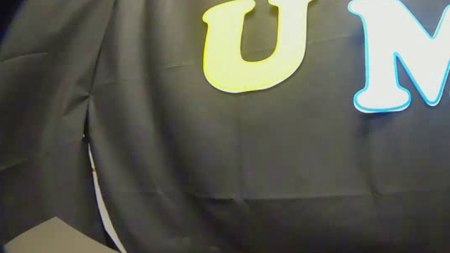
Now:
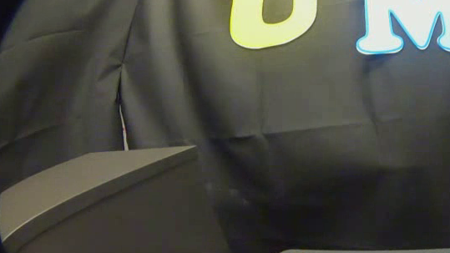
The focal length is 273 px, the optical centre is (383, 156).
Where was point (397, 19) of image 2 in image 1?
[404, 66]
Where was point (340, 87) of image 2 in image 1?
[333, 148]
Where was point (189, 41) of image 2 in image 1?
[159, 76]
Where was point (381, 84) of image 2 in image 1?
[383, 148]
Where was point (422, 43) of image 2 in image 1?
[433, 98]
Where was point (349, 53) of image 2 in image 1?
[344, 105]
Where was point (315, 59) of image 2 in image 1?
[302, 111]
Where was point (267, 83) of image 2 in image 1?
[246, 137]
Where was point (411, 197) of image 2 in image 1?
out of view
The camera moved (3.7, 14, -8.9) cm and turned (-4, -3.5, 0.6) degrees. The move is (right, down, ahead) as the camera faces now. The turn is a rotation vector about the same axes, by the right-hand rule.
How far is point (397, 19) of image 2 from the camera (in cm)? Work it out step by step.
Same point in image 1: (404, 66)
Lens distortion: too large to triangulate
Depth ≈ 60.1 cm
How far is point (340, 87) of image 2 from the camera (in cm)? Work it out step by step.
Same point in image 1: (333, 148)
Lens distortion: too large to triangulate
Depth ≈ 65.6 cm
